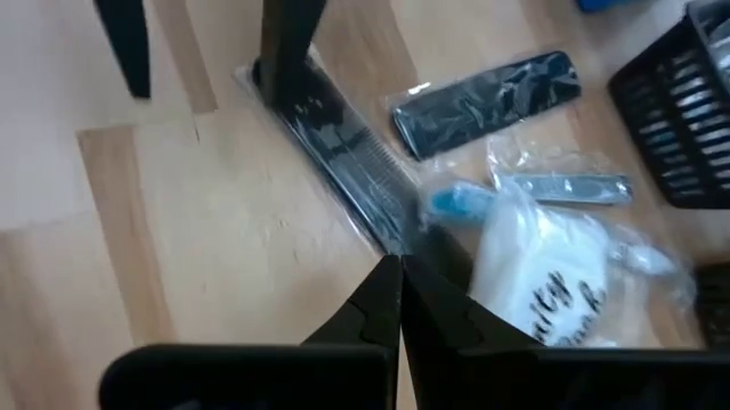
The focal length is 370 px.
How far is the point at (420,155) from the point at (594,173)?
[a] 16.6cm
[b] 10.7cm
[b]
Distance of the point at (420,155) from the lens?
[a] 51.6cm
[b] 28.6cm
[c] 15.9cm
[c]
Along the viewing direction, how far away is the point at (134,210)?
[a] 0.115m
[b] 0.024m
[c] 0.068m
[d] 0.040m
[a]
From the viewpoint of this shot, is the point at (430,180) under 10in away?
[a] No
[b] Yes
[b]
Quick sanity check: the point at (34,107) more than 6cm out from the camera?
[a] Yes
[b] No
[a]
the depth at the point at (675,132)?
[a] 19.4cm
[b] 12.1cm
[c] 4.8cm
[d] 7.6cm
[a]
